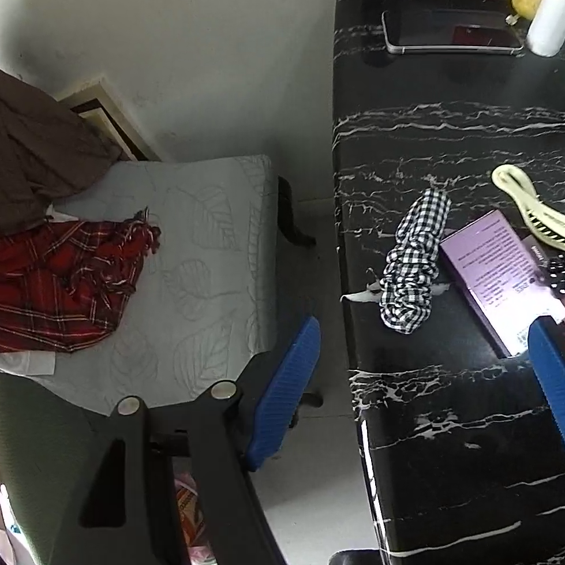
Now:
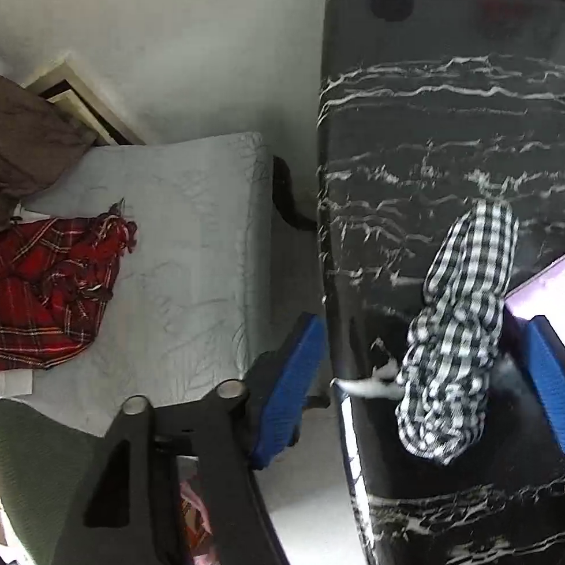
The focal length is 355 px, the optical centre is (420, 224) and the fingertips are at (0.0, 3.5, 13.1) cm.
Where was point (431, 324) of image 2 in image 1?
[398, 251]
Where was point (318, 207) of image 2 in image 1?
[330, 202]
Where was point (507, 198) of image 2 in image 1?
[447, 190]
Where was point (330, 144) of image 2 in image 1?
[342, 159]
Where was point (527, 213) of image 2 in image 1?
[459, 199]
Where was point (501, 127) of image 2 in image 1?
[446, 149]
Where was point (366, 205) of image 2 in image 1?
[364, 194]
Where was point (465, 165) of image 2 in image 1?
[422, 171]
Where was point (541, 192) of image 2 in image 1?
[469, 186]
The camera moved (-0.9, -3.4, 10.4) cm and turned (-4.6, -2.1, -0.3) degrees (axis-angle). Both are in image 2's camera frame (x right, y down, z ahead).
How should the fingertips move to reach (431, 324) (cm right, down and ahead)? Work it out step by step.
In image 1: (398, 251)
Lens distortion: small
With the camera's turn undone = (398, 251) rotated by (4.6, 2.1, 0.3) degrees = (411, 222)
Shift in y = 222 − 324 = -102 px
Pixels from centre = 222 − 224 = -2 px
Depth = (focal length × move down − pixels from centre × move ahead) / shift = (355 × (-3.4) − (-2) × 10.4) / (-102) = (-1207 − (-20.8)) / (-102) = -1186.2 / (-102) = 11.6 cm
Right of the camera = (x − centre x) × depth / focal length = (431 − 420) × 11.6 / 355 = 0.4 cm
Down from the camera = (y − centre y) × depth / focal length = (324 − 224) × 11.6 / 355 = 3.3 cm
Offset = (right, down, depth) − fingertips = (0.4, 3.3, 11.6) − (0.0, 3.5, 13.1) = (0.4, -0.2, -1.5) cm
Would the fingertips close on that exact spot? yes
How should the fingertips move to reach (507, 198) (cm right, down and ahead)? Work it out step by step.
In image 1: (447, 190)
Lens distortion: small
With the camera's turn undone = (447, 190) rotated by (4.6, 2.1, 0.3) degrees = (461, 161)
Shift in x = 461 − 507 = -46 px
Pixels from centre = 461 − 420 = 41 px
Depth = (focal length × move right − pixels from centre × move ahead) / shift = (355 × (-0.9) − 41 × 10.4) / (-46) = (-319.5 − 426.4) / (-46) = -745.9 / (-46) = 16.2 cm
Right of the camera = (x − centre x) × depth / focal length = (507 − 420) × 16.2 / 355 = 4.0 cm
Down from the camera = (y − centre y) × depth / focal length = (198 − 224) × 16.2 / 355 = -1.2 cm
Offset = (right, down, depth) − fingertips = (4.0, -1.2, 16.2) − (0.0, 3.5, 13.1) = (4.0, -4.7, 3.1) cm
Would the fingertips close on that exact spot? no
